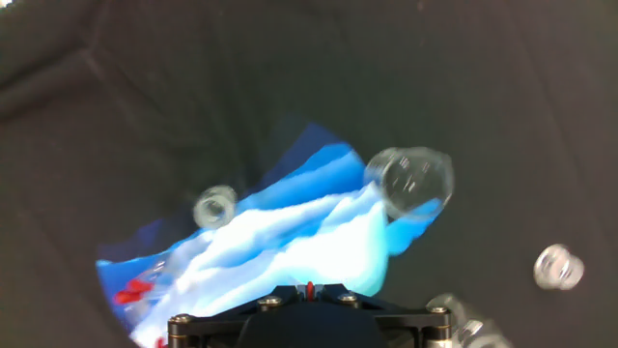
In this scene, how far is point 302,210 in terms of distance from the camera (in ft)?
1.843

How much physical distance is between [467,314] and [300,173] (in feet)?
0.961

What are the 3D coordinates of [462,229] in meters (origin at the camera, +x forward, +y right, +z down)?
(0.596, 0.203, 0.067)

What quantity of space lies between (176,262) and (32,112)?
24.1 centimetres

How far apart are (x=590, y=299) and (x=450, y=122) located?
33.9 cm

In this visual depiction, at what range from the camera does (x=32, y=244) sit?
20.53 inches

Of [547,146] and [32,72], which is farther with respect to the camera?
[547,146]

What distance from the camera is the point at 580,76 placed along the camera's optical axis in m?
0.593

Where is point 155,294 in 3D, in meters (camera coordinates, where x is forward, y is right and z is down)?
(0.547, -0.196, 0.143)

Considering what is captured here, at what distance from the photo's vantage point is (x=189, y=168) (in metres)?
0.536

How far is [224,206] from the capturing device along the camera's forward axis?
19.03 inches

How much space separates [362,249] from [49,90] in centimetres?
42.5

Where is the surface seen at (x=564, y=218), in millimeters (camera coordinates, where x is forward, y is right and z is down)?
(614, 353, 54)

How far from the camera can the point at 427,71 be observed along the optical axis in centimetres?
56.4

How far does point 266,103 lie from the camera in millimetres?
541

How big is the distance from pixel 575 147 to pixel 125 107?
1.946 feet

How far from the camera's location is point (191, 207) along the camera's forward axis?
542 millimetres

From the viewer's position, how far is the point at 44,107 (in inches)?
19.91

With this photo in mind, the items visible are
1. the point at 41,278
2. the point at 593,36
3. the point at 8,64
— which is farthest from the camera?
the point at 593,36

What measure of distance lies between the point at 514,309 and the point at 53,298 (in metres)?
0.608

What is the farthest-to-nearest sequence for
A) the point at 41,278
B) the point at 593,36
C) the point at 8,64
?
the point at 593,36 → the point at 41,278 → the point at 8,64

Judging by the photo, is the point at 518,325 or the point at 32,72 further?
the point at 518,325

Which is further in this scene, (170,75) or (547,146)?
(547,146)
